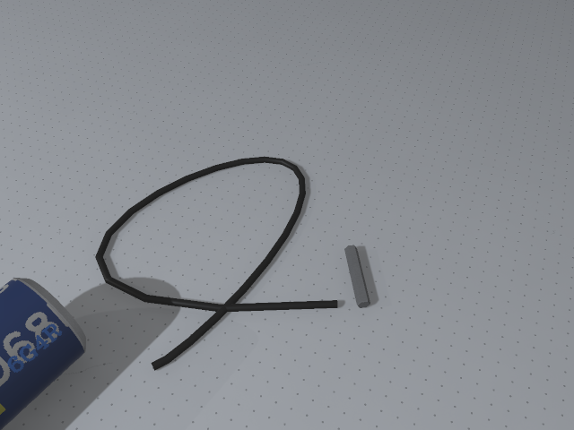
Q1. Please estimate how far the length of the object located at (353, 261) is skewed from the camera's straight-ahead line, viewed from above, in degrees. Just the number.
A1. 6

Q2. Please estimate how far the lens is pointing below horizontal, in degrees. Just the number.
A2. 47

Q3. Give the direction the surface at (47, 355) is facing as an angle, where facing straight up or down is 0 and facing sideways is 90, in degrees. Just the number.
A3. 69

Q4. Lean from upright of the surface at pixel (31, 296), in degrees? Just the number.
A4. 80

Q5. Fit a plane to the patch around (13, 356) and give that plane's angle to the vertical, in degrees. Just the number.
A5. 45

